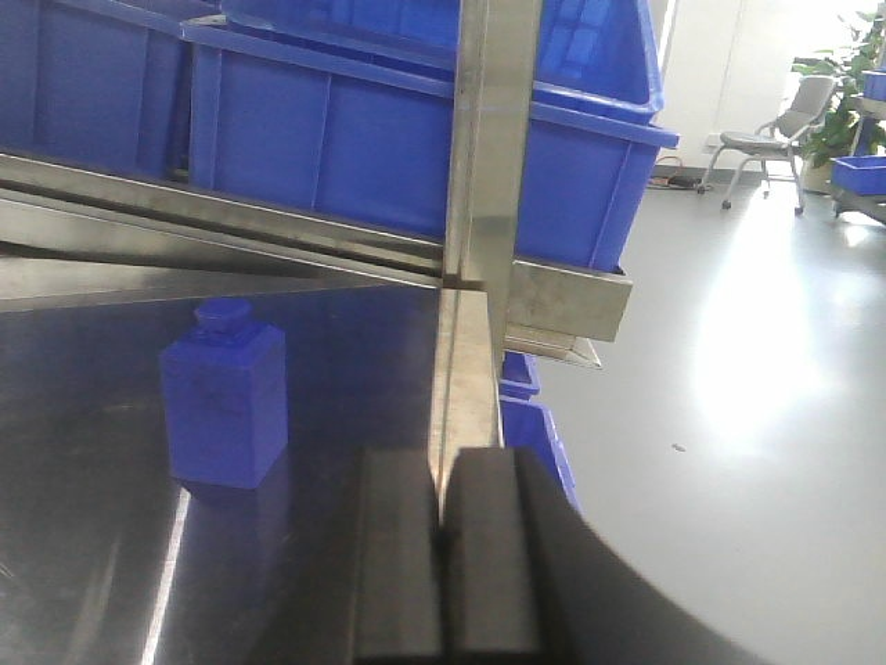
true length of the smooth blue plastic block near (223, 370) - 9.2cm.
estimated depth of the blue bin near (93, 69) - 67.8cm.
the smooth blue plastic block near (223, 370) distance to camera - 31.2cm.
